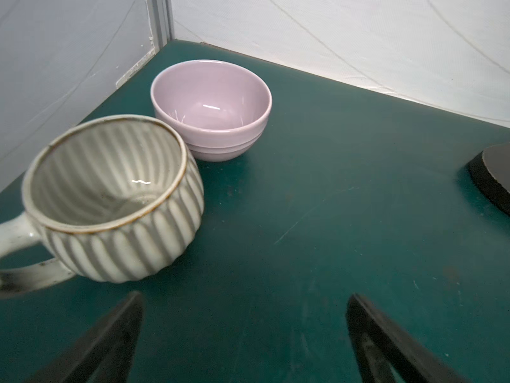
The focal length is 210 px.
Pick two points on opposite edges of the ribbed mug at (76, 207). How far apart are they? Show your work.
Real size ≈ 8.6 cm
Edges: (67, 131), (86, 277)
Size in the image = √((86 − 67)² + (277 − 131)²) = 147 px
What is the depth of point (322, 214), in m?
0.210
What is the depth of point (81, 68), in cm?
28.0
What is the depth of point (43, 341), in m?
0.131
